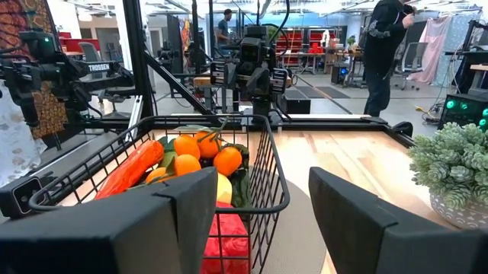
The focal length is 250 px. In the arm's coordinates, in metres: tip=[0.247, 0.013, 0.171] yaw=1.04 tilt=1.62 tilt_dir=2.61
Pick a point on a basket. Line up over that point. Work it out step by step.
Basket: pixel (256, 213)
Where the gripper would land: below the picture
Error right in the picture ≈ -0.001 m
Error up in the picture ≈ 0.068 m
Picture right, in the arm's axes = (cos(yaw), sin(yaw)) = (cos(1.04), sin(1.04)) = (0.506, 0.862)
Picture up, in the arm's axes = (-sin(yaw), cos(yaw)) = (-0.862, 0.506)
Move = error right · picture right + error up · picture up = -0.001 · (0.506, 0.862) + 0.068 · (-0.862, 0.506) = (-0.059, 0.034) m
Target = tip + move = (0.247, 0.013) + (-0.059, 0.034) = (0.188, 0.047) m
Length of the move = √((-0.059)² + 0.034²) = 0.068 m
Lined up to begin with (within 0.02 m)? 0.068 ≥ 0.02, so no
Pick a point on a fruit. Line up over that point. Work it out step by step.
Fruit: pixel (227, 160)
Where the gripper would land: below the picture
Error right in the picture ≈ -0.035 m
Error up in the picture ≈ 0.234 m
Picture right, in the arm's axes = (cos(yaw), sin(yaw)) = (cos(1.04), sin(1.04)) = (0.506, 0.862)
Picture up, in the arm's axes = (-sin(yaw), cos(yaw)) = (-0.862, 0.506)
Move = error right · picture right + error up · picture up = -0.035 · (0.506, 0.862) + 0.234 · (-0.862, 0.506) = (-0.219, 0.088) m
Target = tip + move = (0.247, 0.013) + (-0.219, 0.088) = (0.028, 0.101) m
Length of the move = √((-0.219)² + 0.088²) = 0.236 m
Lined up to begin with (within 0.02 m)? 0.236 ≥ 0.02, so no
